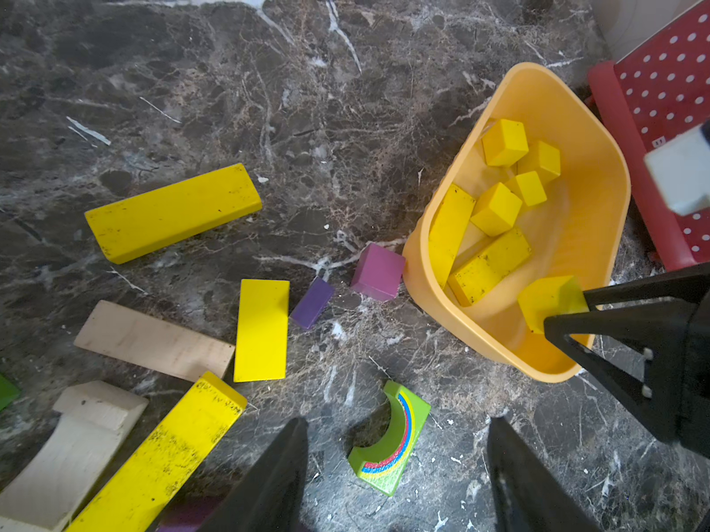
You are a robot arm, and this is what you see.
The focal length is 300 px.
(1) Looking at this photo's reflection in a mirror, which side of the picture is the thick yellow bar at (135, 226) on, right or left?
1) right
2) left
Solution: 1
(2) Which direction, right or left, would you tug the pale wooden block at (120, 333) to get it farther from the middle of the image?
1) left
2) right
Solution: 1
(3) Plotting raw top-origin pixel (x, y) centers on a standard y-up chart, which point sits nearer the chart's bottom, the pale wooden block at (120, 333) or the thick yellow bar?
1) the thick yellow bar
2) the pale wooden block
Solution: 1
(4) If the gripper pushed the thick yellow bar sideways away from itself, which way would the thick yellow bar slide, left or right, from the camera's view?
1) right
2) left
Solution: 2
